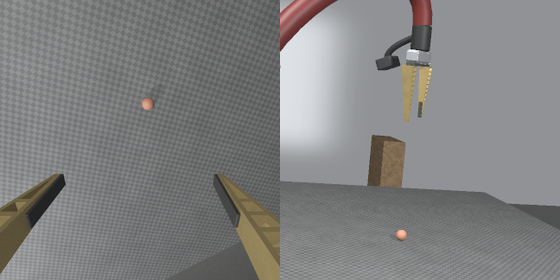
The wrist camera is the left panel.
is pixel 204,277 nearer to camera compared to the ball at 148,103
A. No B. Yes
A
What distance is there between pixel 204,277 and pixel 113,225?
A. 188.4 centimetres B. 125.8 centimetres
A
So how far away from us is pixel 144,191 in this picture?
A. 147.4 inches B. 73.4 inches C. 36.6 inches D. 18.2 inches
D
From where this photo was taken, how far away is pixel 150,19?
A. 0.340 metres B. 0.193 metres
A
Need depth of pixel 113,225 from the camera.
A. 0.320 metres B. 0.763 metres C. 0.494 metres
C
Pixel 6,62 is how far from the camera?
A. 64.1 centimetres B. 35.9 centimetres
B
